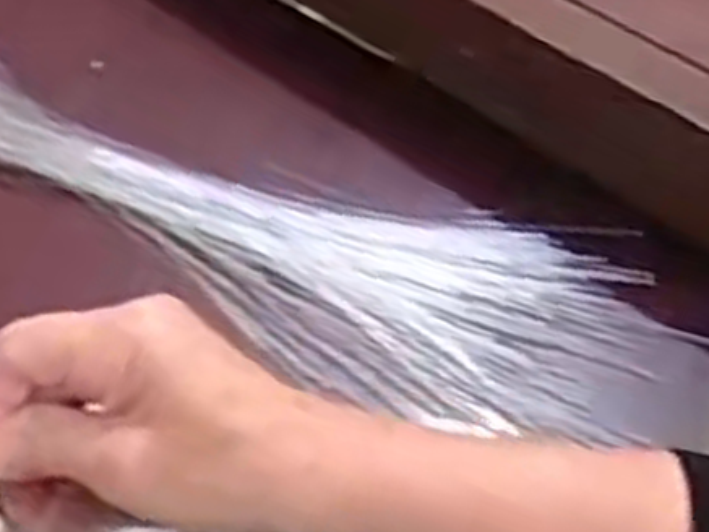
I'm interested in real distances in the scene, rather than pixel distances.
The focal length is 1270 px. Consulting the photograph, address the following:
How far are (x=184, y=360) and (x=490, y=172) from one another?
29.1 centimetres

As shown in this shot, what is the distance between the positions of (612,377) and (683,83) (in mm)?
132

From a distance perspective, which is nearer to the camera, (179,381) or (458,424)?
(179,381)

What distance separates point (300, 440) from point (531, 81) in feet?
0.85

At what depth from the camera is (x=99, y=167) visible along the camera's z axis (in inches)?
23.95

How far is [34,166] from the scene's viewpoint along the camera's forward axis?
0.61 metres

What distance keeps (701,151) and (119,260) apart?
26.9 cm

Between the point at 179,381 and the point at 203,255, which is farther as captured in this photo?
the point at 203,255

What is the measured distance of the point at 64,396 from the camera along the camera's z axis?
1.316ft

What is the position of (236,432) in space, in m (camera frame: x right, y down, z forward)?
(-0.036, 0.051, 0.389)

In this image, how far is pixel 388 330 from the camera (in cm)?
55.5

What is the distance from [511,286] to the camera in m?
0.57

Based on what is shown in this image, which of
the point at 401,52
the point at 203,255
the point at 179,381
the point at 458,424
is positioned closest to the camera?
the point at 179,381

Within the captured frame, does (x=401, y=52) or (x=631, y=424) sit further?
(x=401, y=52)

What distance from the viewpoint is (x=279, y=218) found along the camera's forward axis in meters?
0.59

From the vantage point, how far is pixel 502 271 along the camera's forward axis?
0.57 meters

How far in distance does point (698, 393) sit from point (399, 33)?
0.23 meters

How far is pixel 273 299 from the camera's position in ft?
1.86

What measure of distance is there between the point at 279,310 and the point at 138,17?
26.8 centimetres

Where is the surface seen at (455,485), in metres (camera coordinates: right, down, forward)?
(0.032, 0.069, 0.401)

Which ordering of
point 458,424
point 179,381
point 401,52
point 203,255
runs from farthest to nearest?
point 401,52 > point 203,255 > point 458,424 > point 179,381

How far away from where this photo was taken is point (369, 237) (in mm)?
586

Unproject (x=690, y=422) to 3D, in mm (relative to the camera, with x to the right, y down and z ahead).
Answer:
(141, 65, 533)
